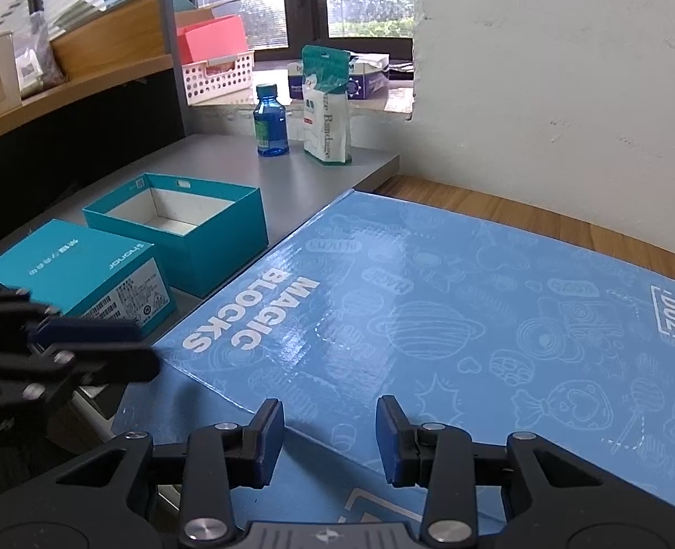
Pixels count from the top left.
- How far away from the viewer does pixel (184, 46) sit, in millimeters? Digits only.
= 662
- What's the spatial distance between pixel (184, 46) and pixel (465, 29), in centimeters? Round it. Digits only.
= 52
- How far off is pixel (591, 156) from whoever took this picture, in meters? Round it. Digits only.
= 0.41
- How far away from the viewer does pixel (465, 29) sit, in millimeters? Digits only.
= 419
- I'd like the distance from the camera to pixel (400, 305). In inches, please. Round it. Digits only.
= 9
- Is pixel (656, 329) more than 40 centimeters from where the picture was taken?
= No
